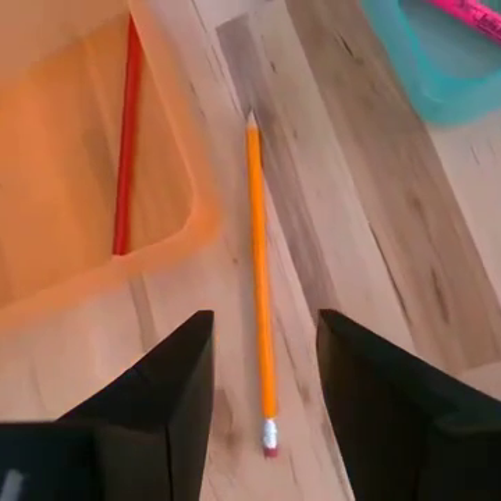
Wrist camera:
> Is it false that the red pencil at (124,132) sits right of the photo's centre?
yes
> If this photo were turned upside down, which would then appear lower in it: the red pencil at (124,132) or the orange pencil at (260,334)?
the red pencil
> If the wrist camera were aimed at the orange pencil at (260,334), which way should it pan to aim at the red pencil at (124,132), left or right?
left
